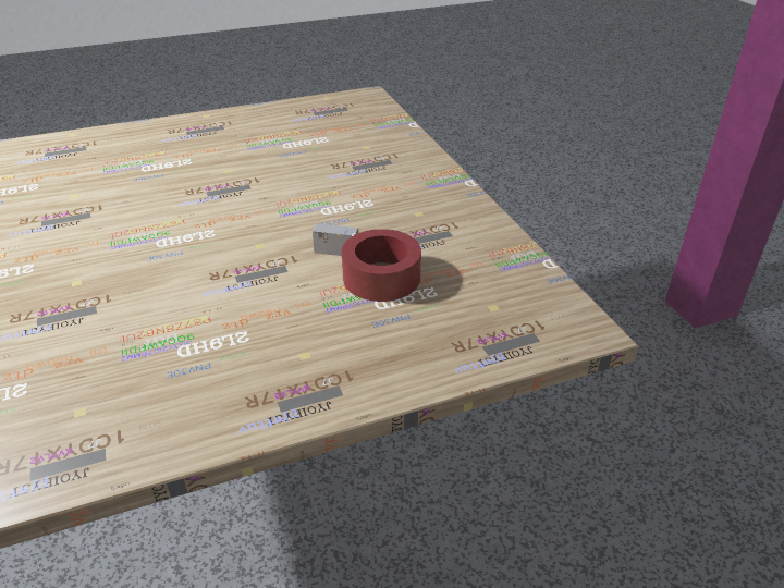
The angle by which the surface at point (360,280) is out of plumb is 0°.
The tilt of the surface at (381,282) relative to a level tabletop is 90°.
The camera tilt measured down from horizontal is 38°.
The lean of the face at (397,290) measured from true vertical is 0°.
